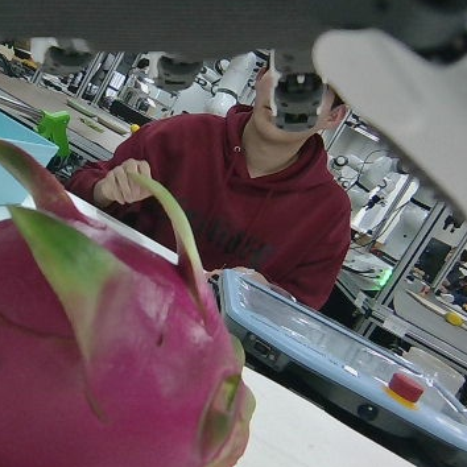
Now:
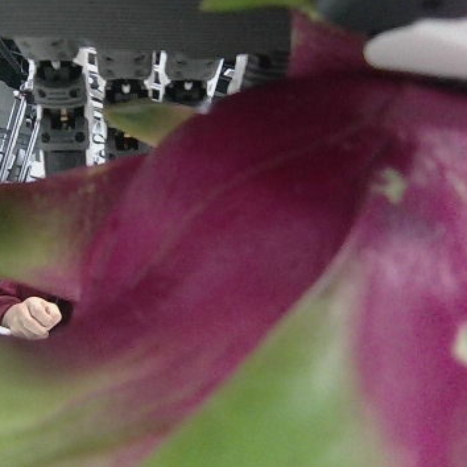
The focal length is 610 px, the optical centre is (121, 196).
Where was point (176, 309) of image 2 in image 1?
out of view
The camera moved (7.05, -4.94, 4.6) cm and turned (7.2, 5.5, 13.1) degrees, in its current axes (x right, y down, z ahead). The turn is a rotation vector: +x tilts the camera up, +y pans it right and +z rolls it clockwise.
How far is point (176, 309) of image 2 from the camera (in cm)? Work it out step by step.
Same point in image 1: out of view, so can't triangulate
Estimated depth ≈ 8.0 cm
